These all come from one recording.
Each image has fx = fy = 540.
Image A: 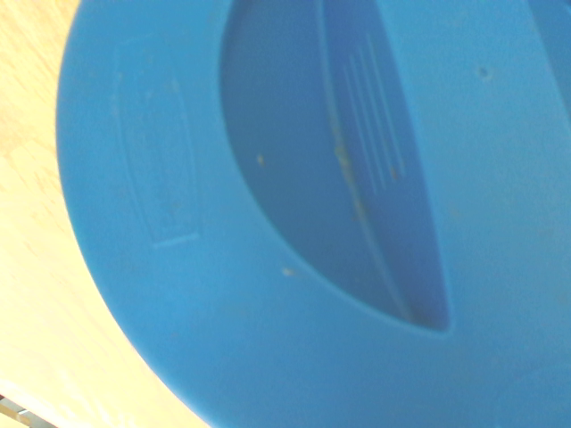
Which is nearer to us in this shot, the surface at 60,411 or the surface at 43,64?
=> It's the surface at 43,64.
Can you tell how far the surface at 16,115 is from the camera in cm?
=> 29.3 cm, roughly.
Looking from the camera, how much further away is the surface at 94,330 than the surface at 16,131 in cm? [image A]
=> That's about 11.9 cm.
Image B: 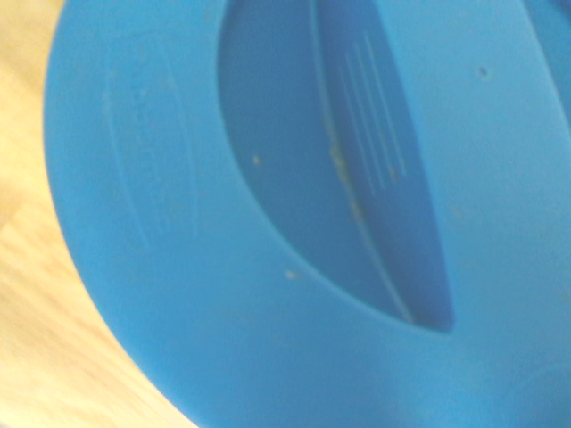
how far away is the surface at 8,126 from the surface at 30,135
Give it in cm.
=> It's about 1.4 cm.
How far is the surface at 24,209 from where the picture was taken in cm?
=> Maybe 38.4 cm.
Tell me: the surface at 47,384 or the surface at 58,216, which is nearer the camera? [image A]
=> Looks like the surface at 58,216.
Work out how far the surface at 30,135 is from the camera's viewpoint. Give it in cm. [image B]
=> Depth: 37.5 cm.
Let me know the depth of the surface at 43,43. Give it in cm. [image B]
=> About 36.4 cm.
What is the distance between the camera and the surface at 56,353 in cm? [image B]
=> 41.4 cm or so.
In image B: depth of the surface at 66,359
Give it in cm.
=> About 41.7 cm.
